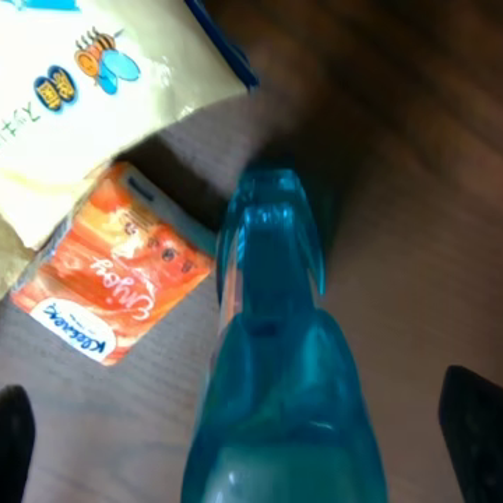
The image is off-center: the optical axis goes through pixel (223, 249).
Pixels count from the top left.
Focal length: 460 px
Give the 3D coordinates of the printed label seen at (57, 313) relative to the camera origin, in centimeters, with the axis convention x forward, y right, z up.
[18.5, -6.8, -2.6]
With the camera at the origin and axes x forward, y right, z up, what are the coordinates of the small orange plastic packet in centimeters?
[17.4, -3.8, -0.4]
